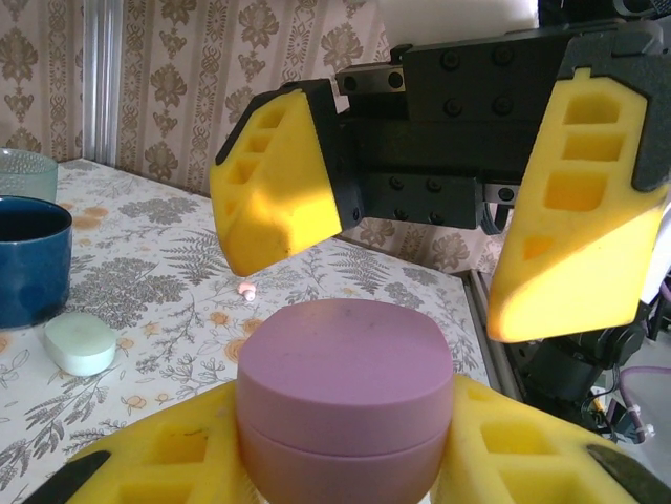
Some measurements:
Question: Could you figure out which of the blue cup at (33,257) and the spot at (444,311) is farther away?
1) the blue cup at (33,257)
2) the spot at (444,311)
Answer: 2)

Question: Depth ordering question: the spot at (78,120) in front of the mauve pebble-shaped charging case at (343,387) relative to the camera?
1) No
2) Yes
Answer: 1)

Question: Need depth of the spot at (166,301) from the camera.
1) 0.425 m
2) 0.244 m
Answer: 1)

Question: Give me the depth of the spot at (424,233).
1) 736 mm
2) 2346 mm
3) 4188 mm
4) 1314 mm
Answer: 1)

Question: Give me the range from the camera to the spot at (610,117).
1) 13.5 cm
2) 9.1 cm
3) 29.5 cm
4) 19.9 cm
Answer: 2)

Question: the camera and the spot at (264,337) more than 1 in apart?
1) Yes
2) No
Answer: 1)

